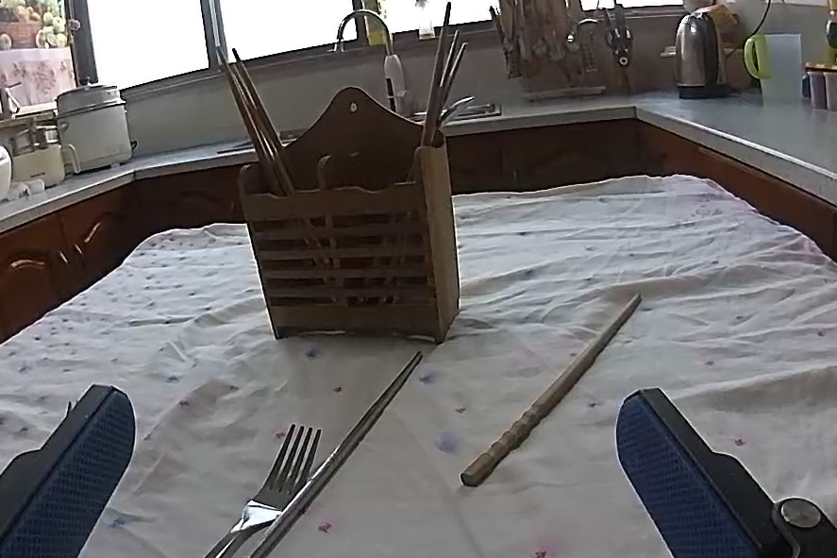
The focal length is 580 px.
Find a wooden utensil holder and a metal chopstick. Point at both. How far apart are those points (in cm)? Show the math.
Wooden utensil holder: at (357, 252), depth ~ 41.9 cm
Metal chopstick: at (320, 479), depth ~ 27.2 cm
Difference across the image ~ 10.8 cm
Depth difference = 41.9 - 27.2 = 14.7 cm
Straight-line distance = sqrt(difference across the image**2 + depth difference**2) = sqrt(10.8**2 + 14.7**2) = 18.2 cm
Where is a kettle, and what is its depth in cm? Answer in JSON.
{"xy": [697, 40], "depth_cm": 128.3}
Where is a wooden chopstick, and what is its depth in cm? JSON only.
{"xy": [582, 363], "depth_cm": 33.8}
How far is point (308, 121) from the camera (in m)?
2.12
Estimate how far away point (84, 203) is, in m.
1.44
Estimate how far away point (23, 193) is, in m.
1.49
